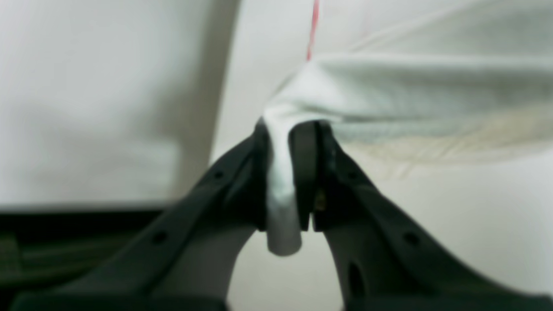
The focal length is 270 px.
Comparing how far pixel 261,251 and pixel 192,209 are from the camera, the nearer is pixel 192,209.
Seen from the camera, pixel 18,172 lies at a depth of 0.36 m.
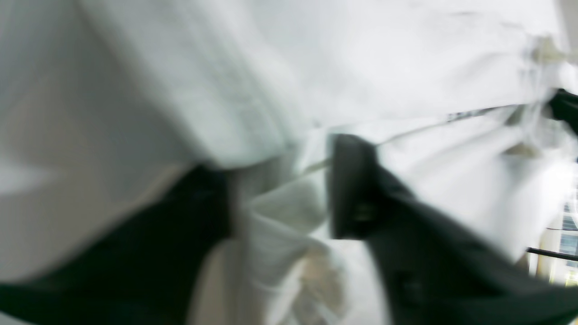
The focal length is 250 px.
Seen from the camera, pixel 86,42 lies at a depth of 0.08 m.
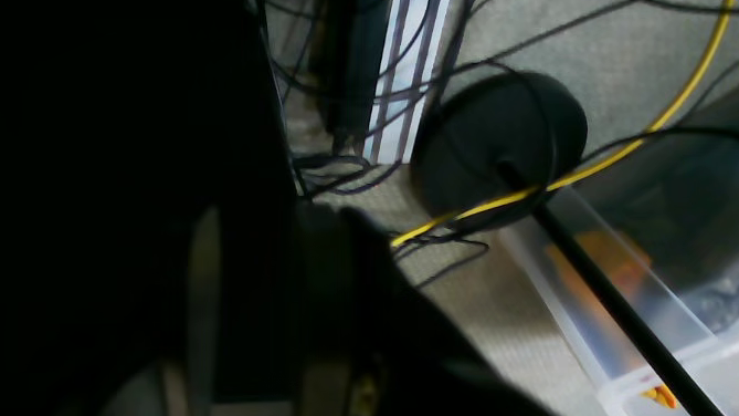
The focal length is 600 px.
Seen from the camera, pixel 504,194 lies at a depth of 0.83 m.
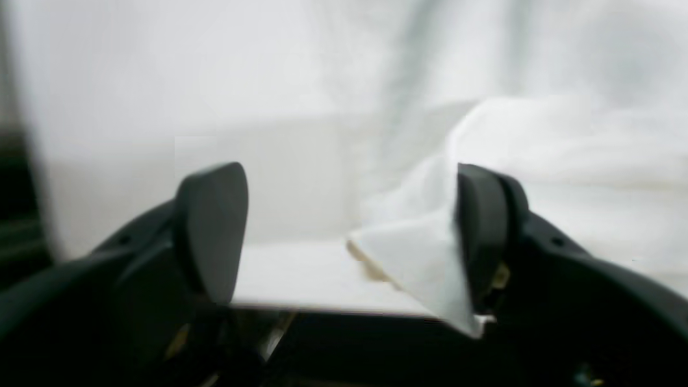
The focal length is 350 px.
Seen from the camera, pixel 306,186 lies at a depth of 0.24 m.
